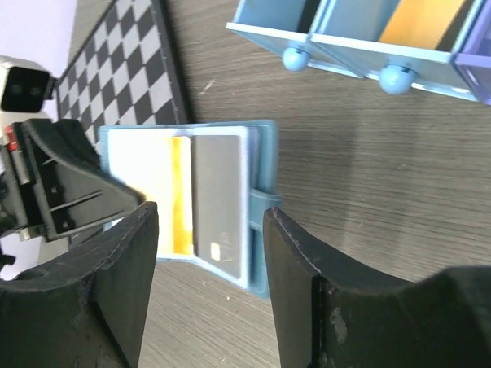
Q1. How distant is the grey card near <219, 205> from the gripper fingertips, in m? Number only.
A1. 0.069

